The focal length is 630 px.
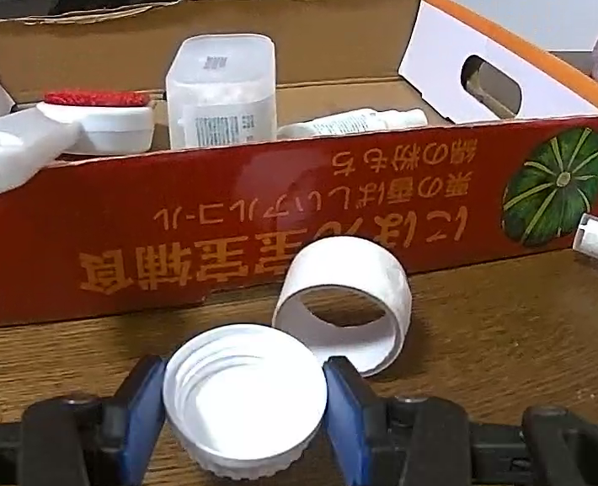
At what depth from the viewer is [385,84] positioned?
0.450m

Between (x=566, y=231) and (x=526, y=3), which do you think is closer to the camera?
(x=566, y=231)

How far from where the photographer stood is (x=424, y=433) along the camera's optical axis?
95 millimetres

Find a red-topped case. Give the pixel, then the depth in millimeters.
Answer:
[99,119], 249 millimeters

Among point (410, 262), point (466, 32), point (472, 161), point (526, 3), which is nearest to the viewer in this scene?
point (472, 161)

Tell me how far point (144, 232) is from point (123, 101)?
0.076 meters

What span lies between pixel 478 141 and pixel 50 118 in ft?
0.555

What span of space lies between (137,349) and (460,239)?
139 mm

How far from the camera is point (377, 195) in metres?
0.235

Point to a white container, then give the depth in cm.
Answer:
(221, 89), 22.4 cm

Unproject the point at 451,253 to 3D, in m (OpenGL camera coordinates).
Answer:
(0.066, -0.005, -0.266)

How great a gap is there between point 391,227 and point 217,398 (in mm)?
130

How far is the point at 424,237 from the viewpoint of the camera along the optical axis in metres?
0.255

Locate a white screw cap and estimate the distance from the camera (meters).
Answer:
(244,407), 0.135 meters

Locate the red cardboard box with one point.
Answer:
[217,228]

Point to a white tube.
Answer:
(352, 123)

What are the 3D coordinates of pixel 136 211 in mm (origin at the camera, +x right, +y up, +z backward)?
(-56, 11, -212)

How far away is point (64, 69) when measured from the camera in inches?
15.47

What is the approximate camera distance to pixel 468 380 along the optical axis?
219mm

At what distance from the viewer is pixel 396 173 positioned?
0.758 ft

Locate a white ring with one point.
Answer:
(348, 306)

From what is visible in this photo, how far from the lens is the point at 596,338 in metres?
0.236
